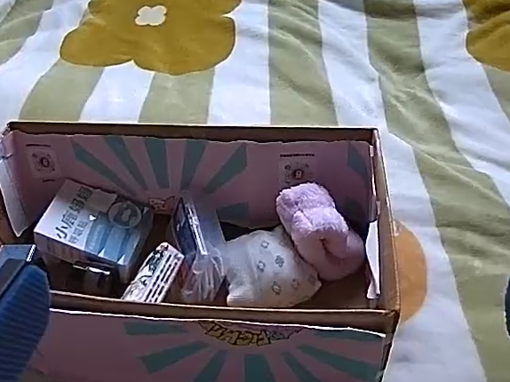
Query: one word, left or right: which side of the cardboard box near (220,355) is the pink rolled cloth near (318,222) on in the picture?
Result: Right
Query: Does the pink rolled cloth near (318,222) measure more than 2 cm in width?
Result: Yes
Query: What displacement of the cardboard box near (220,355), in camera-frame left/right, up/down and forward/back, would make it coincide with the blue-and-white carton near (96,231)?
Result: 11.3 cm left, 4.7 cm up and 12.1 cm forward
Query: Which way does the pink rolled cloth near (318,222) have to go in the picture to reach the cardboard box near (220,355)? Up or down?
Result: Down
